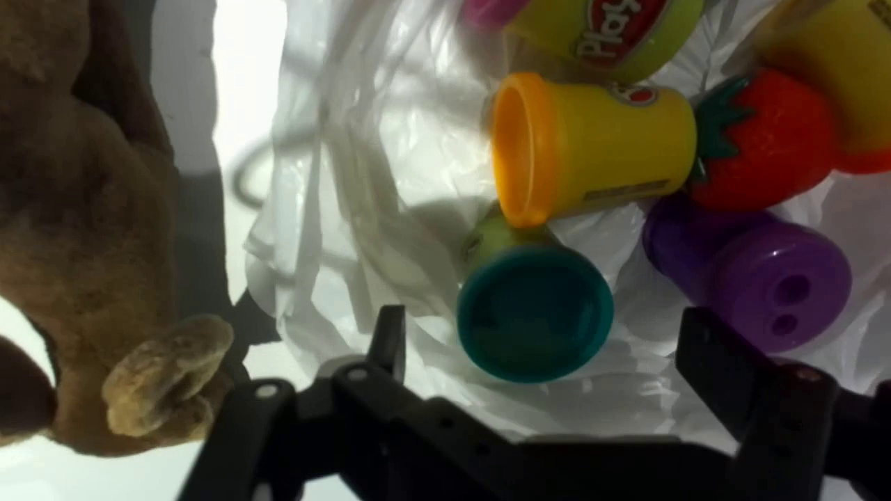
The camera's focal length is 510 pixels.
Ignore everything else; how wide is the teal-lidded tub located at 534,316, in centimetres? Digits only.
5.0
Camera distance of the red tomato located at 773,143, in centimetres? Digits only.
15.2
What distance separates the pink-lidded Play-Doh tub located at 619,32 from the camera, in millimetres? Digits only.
143
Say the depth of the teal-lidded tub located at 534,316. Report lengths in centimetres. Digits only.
16.7
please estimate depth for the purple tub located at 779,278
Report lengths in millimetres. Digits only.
158
